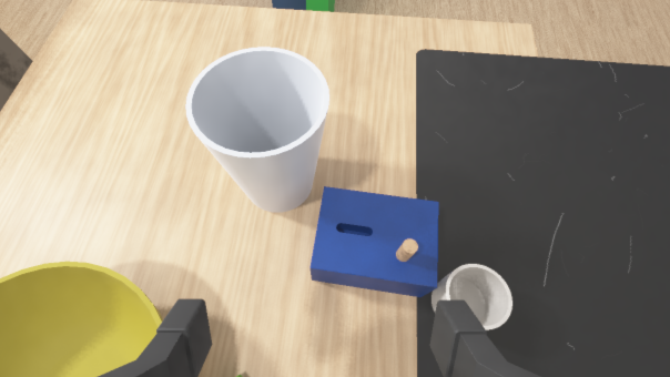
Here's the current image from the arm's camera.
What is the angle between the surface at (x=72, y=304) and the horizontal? 45 degrees
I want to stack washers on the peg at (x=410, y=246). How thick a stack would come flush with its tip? 2 cm
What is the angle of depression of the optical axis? 61 degrees
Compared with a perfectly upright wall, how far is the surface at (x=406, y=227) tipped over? 90 degrees
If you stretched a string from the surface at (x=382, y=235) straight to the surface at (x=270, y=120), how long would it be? 12 cm
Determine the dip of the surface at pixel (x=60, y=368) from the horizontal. 0 degrees
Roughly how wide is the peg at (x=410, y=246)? 1 cm
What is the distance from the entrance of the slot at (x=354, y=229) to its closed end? 1 cm
